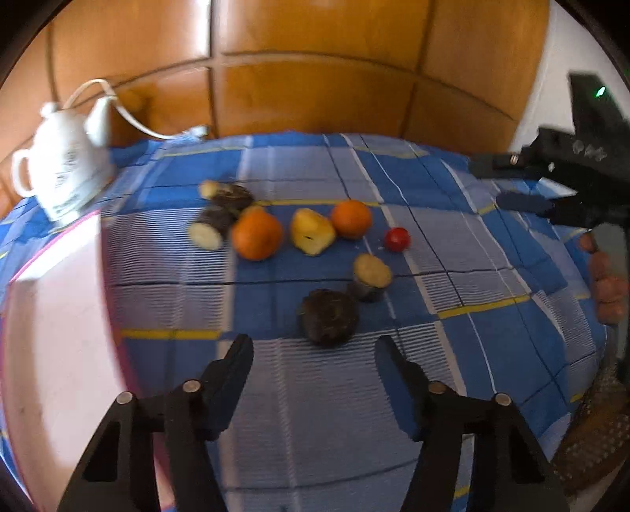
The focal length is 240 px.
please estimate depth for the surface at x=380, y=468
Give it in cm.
Roughly 11.5 cm
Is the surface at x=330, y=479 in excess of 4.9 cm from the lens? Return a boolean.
True
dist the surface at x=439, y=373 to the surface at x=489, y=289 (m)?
Roughly 0.130 m
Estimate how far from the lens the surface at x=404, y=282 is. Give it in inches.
Roughly 8.4 in
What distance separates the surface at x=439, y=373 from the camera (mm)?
Roughly 160 mm
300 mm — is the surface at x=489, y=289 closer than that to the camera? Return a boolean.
True
